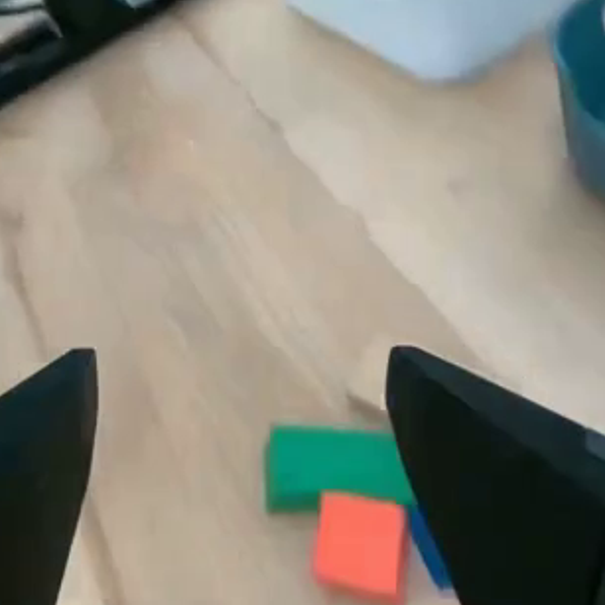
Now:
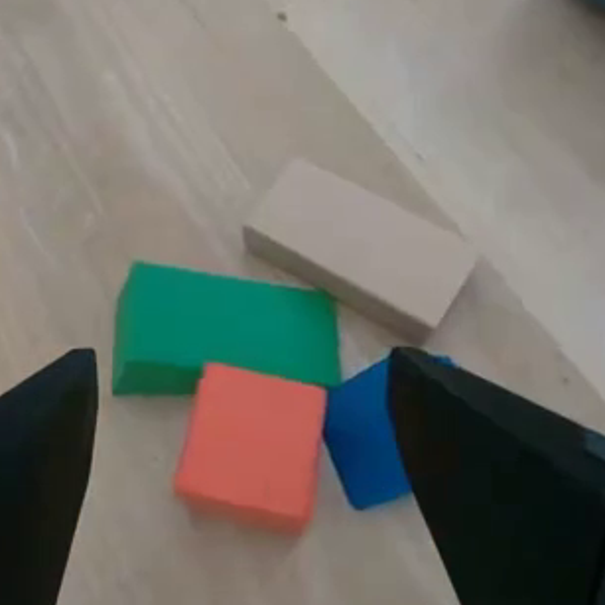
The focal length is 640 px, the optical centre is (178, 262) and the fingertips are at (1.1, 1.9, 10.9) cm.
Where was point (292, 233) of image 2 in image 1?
[375, 390]
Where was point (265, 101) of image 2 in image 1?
[353, 289]
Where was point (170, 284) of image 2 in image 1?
[297, 437]
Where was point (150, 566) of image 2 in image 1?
out of view
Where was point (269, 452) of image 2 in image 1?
[369, 550]
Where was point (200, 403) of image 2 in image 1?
[322, 516]
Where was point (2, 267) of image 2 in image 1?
[184, 425]
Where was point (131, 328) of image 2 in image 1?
[275, 468]
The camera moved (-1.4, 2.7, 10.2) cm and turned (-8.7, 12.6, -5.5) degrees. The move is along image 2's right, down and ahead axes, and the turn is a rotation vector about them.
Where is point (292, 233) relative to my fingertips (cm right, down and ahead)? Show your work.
In image 1: (375, 390)
Lens distortion: small
With the camera's turn undone = (375, 390) rotated by (8.7, -12.6, 5.5) degrees = (218, 299)
Parallax in x = 218 − 292 = -74 px
Pixels from centre = 218 − 178 = 40 px
Depth = (focal length × move right − pixels from centre × move ahead) ÷ parallax = (640 × (-1.4) − 40 × 10.2) ÷ (-74) = (-896 − 408) ÷ (-74) = -1304 ÷ (-74) = 17.6 cm
Right of the camera = (x − centre x) × depth ÷ focal length = (292 − 178) × 17.6 ÷ 640 = 3.1 cm
Down from the camera = (y − centre y) × depth ÷ focal length = (233 − 262) × 17.6 ÷ 640 = -0.8 cm
From the fingertips = (right, down, depth) − fingertips = (3.1, -0.8, 17.6) − (1.1, 1.9, 10.9) = (2.0, -2.7, 6.7) cm
Between the fingers? no
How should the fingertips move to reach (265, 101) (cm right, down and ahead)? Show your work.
In image 1: (353, 289)
Lens distortion: small
With the camera's turn undone = (353, 289) rotated by (8.7, -12.6, 5.5) degrees = (210, 202)
Parallax in y = 202 − 101 = 101 px
Pixels from centre = 202 − 262 = -60 px
Depth = (focal length × move down − pixels from centre × move ahead) ÷ parallax = (640 × 2.7 − (-60) × 10.2) ÷ 101 = (1728 − (-612)) ÷ 101 = 2340 ÷ 101 = 23.2 cm
Right of the camera = (x − centre x) × depth ÷ focal length = (265 − 178) × 23.2 ÷ 640 = 3.2 cm
Down from the camera = (y − centre y) × depth ÷ focal length = (101 − 262) × 23.2 ÷ 640 = -5.8 cm
From the fingertips = (right, down, depth) − fingertips = (3.2, -5.8, 23.2) − (1.1, 1.9, 10.9) = (2.1, -7.7, 12.3) cm
Between the fingers? no
